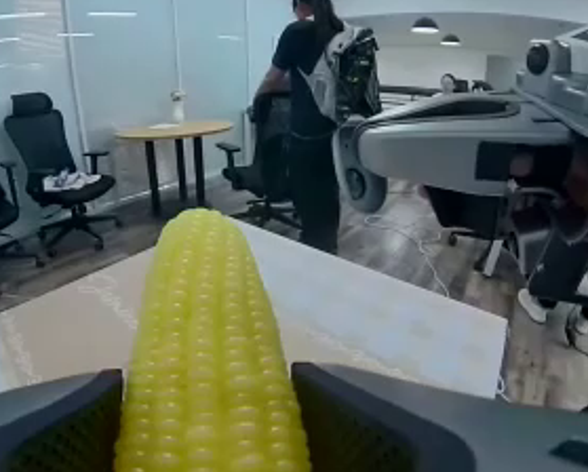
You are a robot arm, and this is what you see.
From the viewpoint of this photo, point (7, 209) is 1.41 meters away.
From the viewpoint of this photo, point (41, 45) is 1.62 meters away.
From the viewpoint of this photo, point (279, 7) is 3.62 meters away.
From the viewpoint of this photo, point (220, 178) is 3.41 meters away.
From the viewpoint of this photo, point (41, 173) is 1.59 meters away.
From the viewpoint of this photo, point (247, 87) is 3.56 meters away.
